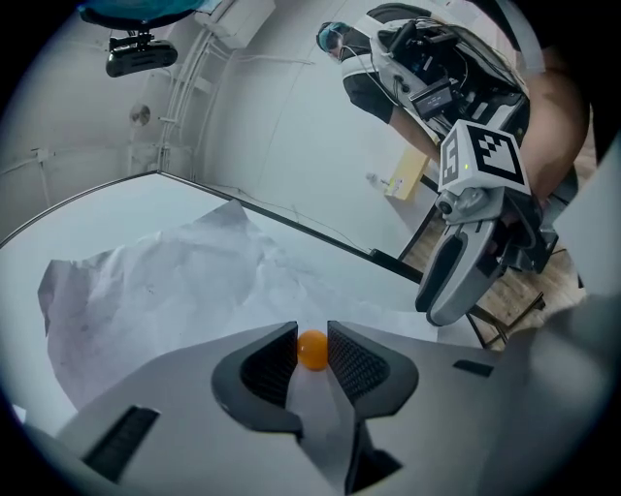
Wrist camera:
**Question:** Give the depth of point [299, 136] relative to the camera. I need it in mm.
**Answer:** 1363

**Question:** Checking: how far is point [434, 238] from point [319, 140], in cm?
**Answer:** 168.2

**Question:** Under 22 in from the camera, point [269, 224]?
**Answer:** yes

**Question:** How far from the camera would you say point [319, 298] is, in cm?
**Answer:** 15.3

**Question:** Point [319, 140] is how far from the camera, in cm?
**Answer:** 135.8

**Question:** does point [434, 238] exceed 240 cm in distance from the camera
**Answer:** no

